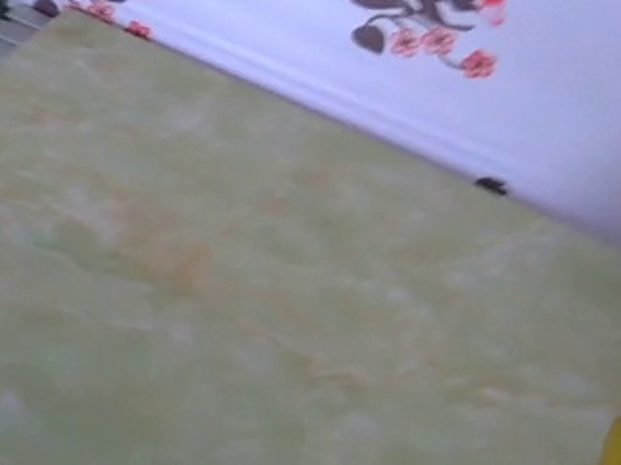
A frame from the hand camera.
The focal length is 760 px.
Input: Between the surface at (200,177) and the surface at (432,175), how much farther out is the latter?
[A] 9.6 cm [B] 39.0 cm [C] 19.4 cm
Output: A
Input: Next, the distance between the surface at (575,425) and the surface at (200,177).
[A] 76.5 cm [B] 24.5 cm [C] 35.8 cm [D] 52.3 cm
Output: B
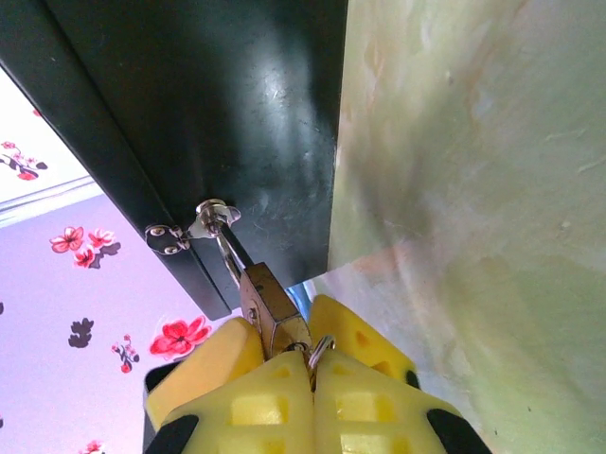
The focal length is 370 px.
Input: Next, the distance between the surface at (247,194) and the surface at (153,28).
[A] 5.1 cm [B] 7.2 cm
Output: B
